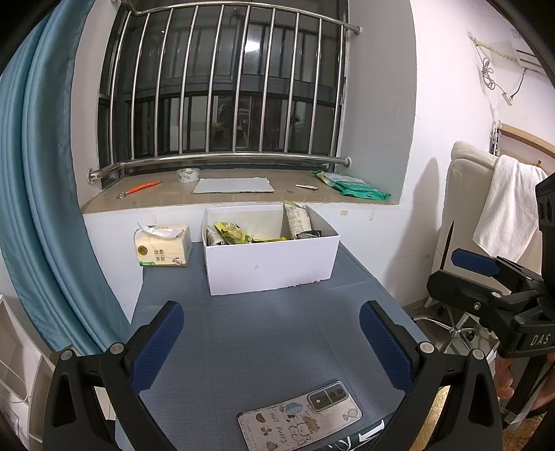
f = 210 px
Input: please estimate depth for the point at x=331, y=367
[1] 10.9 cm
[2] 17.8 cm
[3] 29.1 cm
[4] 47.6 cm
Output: [3] 29.1 cm
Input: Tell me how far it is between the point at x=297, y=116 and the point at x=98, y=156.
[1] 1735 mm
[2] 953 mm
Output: [2] 953 mm
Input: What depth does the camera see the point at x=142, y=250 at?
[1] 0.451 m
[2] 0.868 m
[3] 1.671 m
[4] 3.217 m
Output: [1] 0.451 m
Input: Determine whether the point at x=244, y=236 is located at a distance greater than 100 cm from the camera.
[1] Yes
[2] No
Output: [2] No
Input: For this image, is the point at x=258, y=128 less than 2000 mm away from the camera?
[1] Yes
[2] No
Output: [1] Yes
